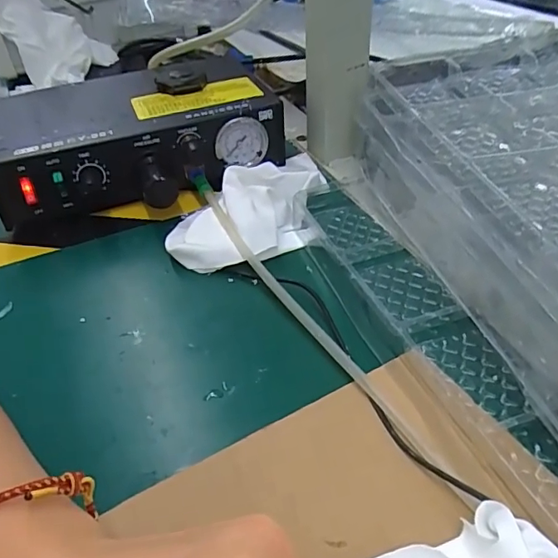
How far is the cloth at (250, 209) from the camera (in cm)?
36.8
